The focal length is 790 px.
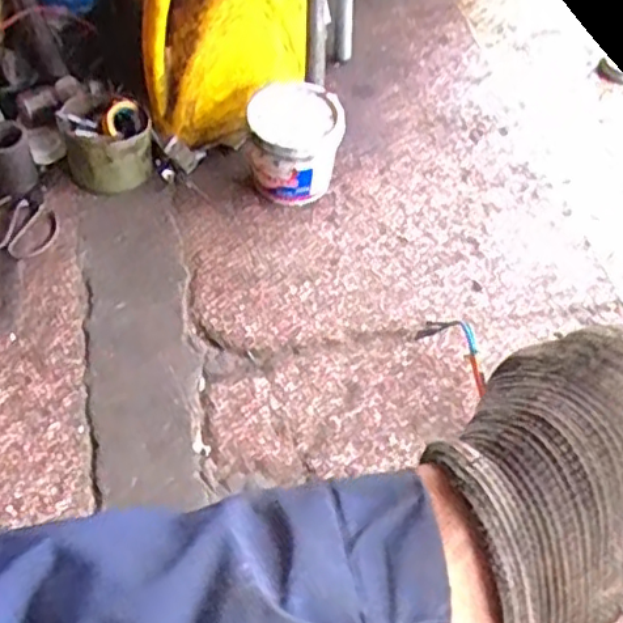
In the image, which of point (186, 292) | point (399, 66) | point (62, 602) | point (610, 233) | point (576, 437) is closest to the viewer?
point (62, 602)

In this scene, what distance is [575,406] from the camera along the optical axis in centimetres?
22.7

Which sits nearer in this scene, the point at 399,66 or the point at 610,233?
the point at 610,233

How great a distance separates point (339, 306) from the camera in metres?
0.957

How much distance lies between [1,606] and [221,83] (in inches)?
37.42

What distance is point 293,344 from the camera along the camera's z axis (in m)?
0.921

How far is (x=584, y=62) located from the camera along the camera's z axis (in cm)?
132.8

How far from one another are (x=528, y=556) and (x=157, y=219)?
34.24 inches

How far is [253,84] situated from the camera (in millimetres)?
1088

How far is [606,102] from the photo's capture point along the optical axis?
49.45 inches

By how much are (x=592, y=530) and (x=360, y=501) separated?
0.209ft

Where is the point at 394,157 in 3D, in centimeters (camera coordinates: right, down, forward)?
(12.0, -22.4, 114.6)

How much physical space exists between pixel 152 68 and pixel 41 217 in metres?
0.247

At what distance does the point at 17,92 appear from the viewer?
1102 millimetres

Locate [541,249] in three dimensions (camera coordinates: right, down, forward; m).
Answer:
(0.299, -0.081, 1.041)

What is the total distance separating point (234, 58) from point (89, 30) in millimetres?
384

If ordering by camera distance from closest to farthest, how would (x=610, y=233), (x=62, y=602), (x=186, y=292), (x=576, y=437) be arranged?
(x=62, y=602) < (x=576, y=437) < (x=186, y=292) < (x=610, y=233)

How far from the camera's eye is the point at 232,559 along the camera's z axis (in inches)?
7.82

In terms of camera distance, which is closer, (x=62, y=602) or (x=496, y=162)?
(x=62, y=602)

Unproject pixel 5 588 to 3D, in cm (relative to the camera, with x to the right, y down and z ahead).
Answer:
(-7.5, 6.8, 19.1)

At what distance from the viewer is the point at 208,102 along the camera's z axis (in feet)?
3.479

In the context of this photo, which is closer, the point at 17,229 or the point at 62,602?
the point at 62,602

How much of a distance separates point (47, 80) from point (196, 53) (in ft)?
0.864
